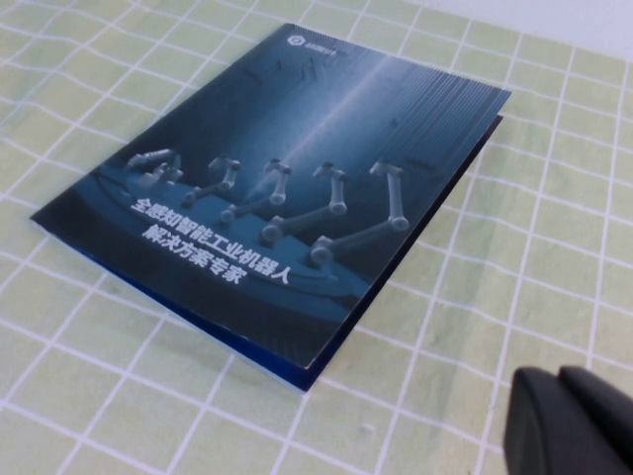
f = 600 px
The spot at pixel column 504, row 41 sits 56.6 centimetres from the camera.
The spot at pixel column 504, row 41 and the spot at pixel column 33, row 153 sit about 42.1 centimetres from each other.
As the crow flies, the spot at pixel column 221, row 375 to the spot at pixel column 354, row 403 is 7.7 centimetres.
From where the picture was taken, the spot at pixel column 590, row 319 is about 38.3 centimetres away.
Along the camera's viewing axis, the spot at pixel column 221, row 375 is 34.1 centimetres out.
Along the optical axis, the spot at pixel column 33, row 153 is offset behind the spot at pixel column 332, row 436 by 11.1 centimetres.
